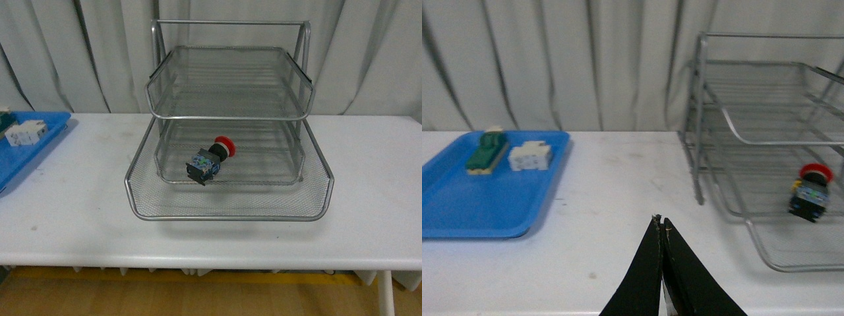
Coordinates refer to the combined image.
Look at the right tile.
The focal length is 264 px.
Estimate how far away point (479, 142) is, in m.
0.60
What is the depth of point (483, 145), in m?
0.59
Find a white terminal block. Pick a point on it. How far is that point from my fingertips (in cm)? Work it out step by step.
Where the fingertips would meet: pixel (655, 217), depth ≈ 10.2 cm
White terminal block: pixel (531, 156), depth ≈ 55.0 cm
Forward = object depth - fingertip depth = 55.0 - 10.2 = 44.8 cm
Right of the fingertips ≈ -22.2 cm
Down from the fingertips ≈ -3.3 cm
Distance = √(forward² + right² + down²) = √(44.8² + (-22.2)² + (-3.3)²) = 50.1 cm
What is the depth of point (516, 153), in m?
0.55
